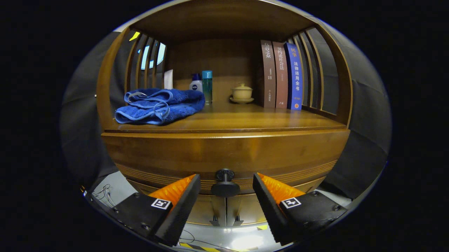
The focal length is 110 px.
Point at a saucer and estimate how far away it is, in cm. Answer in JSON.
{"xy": [240, 100], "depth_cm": 37.2}
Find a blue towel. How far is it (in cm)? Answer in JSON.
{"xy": [159, 106], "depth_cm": 17.5}
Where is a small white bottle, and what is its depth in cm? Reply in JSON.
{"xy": [195, 86], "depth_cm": 38.5}
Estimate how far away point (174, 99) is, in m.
0.19
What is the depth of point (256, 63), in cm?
35.9
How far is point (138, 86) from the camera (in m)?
0.24
